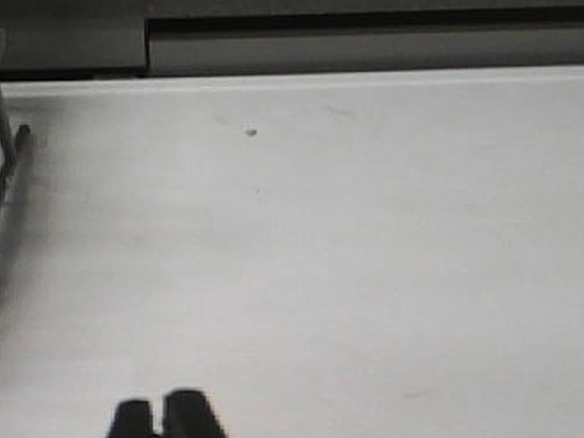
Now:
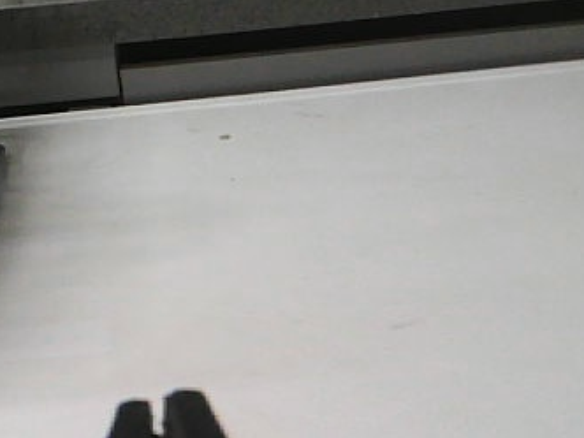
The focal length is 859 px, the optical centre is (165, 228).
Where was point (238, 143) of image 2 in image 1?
[264, 141]
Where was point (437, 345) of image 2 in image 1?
[447, 423]
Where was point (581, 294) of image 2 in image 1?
out of view
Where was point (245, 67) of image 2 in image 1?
[276, 49]
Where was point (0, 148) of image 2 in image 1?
[26, 129]
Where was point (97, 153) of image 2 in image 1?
[122, 139]
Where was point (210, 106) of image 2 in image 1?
[237, 84]
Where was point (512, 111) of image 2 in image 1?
[543, 123]
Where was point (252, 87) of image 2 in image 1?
[281, 68]
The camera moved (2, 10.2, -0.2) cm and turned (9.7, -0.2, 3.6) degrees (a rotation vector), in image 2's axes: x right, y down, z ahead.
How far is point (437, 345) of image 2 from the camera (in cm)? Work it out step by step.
Same point in image 1: (447, 423)
Lens distortion: small
Without the rotation = (447, 423) rotated by (-9.7, 0.2, -3.6) degrees = (483, 564)
Shift in y = 564 − 345 = 219 px
Pixels from centre = 564 − 228 = 336 px
Depth = (focal length × move down − pixels from centre × move ahead) / shift = (859 × 10.2 − 336 × (-0.2)) / 219 = (8761.8 − (-67.2)) / 219 = 8829 / 219 = 40.3 cm
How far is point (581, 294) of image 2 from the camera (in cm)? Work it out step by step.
Same point in image 1: out of view, so can't triangulate
Estimated depth ≈ 43.2 cm
